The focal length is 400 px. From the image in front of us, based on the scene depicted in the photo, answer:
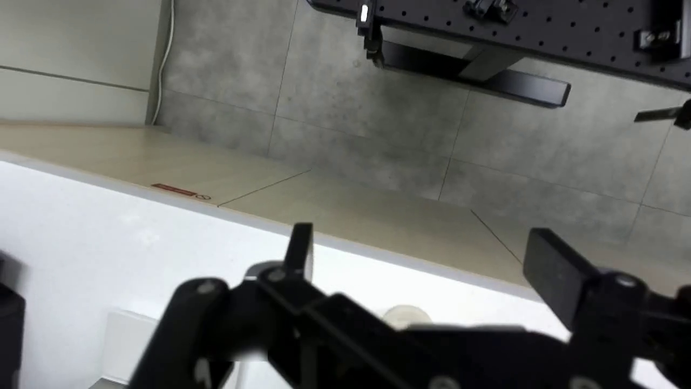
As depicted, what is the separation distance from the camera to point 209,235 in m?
0.488

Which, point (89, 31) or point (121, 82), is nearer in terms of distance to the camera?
point (89, 31)

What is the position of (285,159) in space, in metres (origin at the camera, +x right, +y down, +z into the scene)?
(-0.213, -0.128, 1.368)

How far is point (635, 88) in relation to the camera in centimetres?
122.5

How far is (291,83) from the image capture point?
133.1 centimetres

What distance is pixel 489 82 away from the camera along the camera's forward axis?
4.009ft

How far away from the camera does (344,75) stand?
130.5 cm

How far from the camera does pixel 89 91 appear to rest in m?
1.057

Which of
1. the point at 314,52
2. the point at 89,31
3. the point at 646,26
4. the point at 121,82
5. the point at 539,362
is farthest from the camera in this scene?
the point at 314,52

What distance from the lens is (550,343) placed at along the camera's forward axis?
9.1 centimetres

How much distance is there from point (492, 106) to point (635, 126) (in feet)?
1.450

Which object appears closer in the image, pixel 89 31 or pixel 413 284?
pixel 413 284

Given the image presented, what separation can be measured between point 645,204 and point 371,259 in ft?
3.987

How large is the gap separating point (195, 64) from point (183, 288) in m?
1.426

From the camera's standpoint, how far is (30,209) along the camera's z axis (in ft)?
1.700

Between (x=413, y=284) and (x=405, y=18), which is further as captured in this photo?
(x=405, y=18)

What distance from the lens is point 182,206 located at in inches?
19.46

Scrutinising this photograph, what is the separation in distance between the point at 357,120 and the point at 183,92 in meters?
0.616

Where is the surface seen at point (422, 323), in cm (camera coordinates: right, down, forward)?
(8.5, 14.4, 44.7)

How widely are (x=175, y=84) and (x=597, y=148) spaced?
1.416 meters

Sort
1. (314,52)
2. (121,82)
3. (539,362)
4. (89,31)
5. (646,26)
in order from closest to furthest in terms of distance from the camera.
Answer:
(539,362) → (646,26) → (89,31) → (121,82) → (314,52)

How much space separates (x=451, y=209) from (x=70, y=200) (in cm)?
86.8

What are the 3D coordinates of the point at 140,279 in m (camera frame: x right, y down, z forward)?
(-0.266, 0.107, 0.510)
